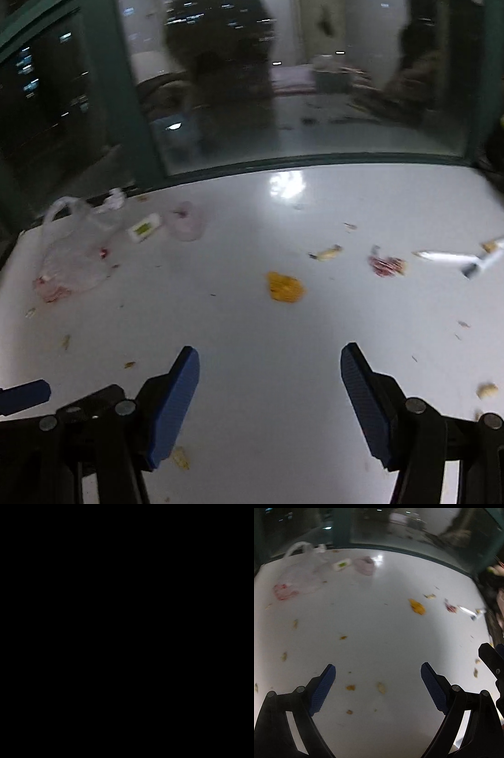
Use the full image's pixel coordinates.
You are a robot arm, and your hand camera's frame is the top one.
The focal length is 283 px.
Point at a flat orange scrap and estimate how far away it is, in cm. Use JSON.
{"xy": [284, 287], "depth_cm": 37.9}
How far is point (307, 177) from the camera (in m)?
0.563
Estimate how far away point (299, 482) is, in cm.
22.4
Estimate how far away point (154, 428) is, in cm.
6.8
